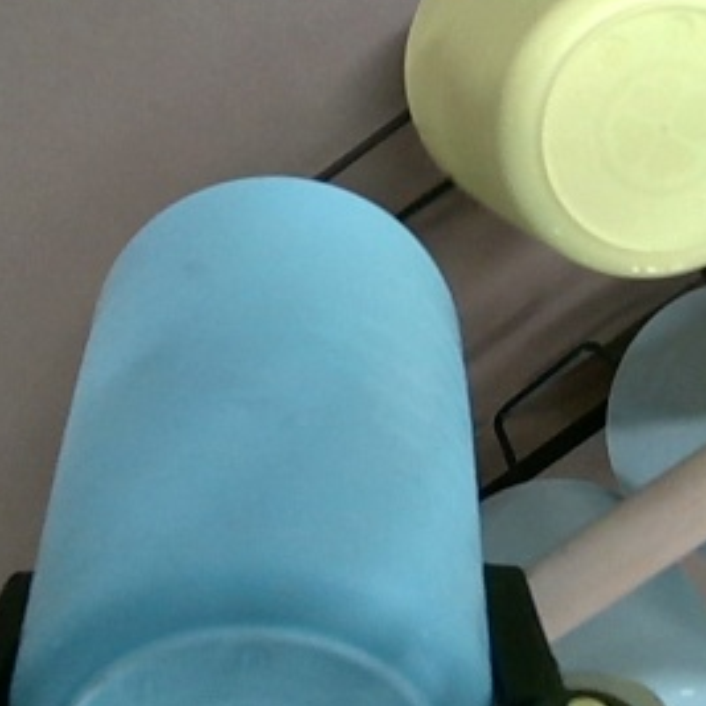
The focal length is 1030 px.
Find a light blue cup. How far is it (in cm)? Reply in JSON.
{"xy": [257, 643], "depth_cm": 10.9}
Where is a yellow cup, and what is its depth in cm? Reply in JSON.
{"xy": [609, 88], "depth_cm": 17.6}
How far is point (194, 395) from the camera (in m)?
0.136
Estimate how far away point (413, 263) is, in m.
0.175
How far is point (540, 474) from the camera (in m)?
0.366
